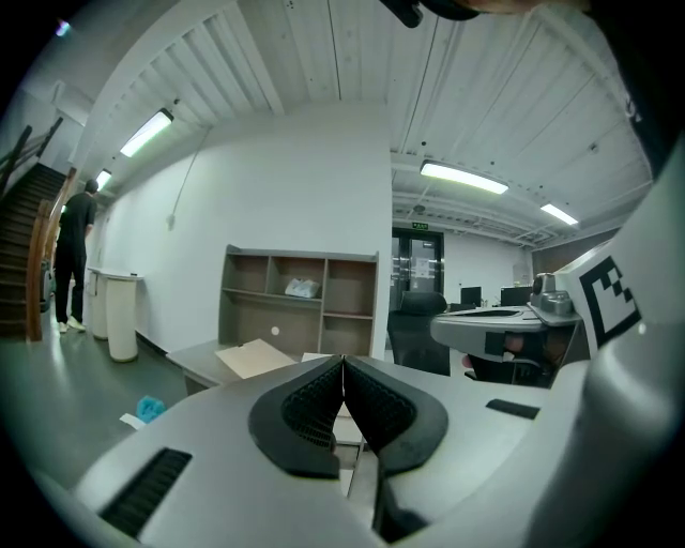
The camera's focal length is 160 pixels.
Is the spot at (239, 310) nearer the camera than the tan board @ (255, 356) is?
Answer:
No.
